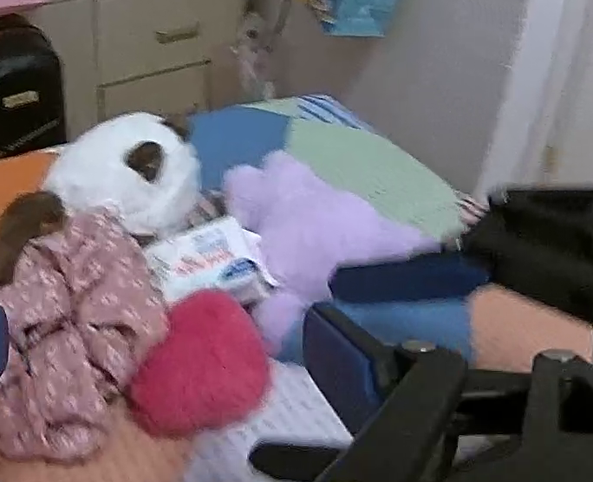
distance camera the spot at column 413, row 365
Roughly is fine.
about 106 mm
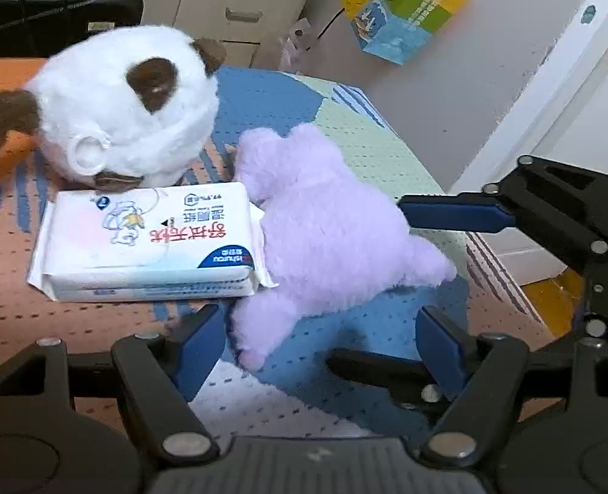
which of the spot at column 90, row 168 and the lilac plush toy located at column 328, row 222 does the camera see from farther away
the lilac plush toy located at column 328, row 222
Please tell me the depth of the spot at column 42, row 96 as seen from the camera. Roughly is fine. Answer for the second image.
about 140 mm
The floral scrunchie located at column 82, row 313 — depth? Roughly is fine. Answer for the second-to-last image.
about 258 mm
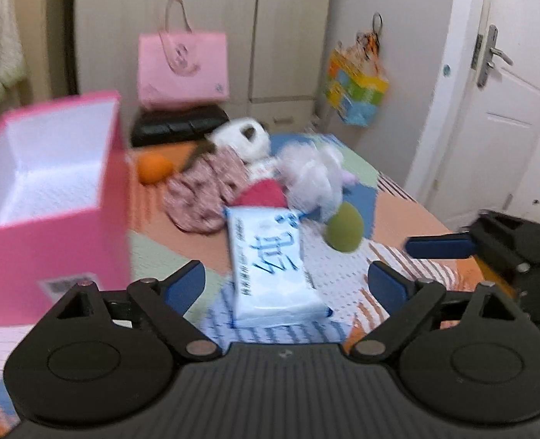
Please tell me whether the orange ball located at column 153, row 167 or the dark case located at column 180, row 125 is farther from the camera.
the dark case
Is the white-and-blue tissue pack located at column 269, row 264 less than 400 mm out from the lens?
yes
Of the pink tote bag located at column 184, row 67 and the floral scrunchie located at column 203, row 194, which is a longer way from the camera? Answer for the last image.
the pink tote bag
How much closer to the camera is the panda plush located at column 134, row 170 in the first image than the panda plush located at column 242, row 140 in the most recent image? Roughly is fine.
56 mm
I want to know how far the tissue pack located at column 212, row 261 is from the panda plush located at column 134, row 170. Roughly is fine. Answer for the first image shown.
about 57 mm
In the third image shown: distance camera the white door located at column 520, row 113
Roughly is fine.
about 822 mm
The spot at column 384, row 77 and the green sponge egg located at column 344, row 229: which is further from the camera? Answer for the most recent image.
the spot at column 384, row 77
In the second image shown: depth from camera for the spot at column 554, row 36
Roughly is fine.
about 571 mm
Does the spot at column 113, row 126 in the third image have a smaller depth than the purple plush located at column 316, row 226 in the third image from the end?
yes
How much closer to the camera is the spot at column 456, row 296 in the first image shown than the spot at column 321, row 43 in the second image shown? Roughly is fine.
835 mm
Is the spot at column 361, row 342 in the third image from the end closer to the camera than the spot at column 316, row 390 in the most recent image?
no
